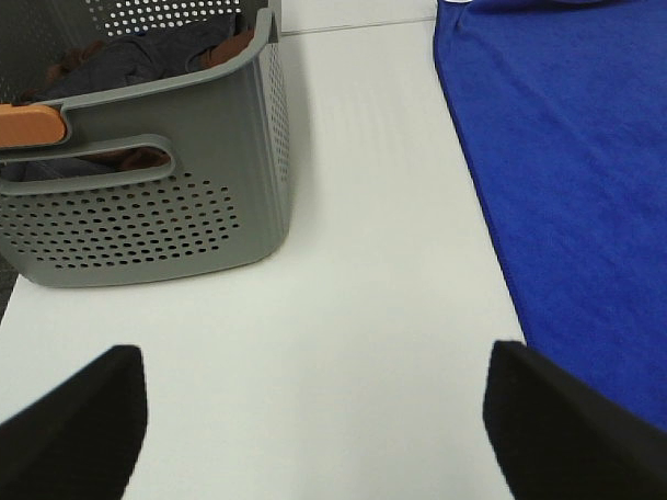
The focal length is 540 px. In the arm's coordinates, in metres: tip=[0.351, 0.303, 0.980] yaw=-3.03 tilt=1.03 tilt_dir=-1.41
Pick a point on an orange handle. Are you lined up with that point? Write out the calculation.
Orange handle: at (9, 125)
Where the gripper would land if lowered straight down: below the image
Offset right in the image: about -0.174 m
Offset up in the image: about 0.188 m
Image right, in the arm's axes = (cos(yaw), sin(yaw)) = (cos(-3.03), sin(-3.03)) = (-0.994, -0.111)
Image up, in the arm's axes = (-sin(yaw), cos(yaw)) = (0.111, -0.994)
Move = offset right * image right + offset up * image up = -0.174 * (-0.994, -0.111) + 0.188 * (0.111, -0.994) = (0.194, -0.168) m
New position = tip + move = (0.351, 0.303) + (0.194, -0.168) = (0.545, 0.135) m
Distance to move = sqrt(0.194^2 + (-0.168)^2) = 0.257 m
Lined up (within 0.02 m)? 0.257 >= 0.02, so no
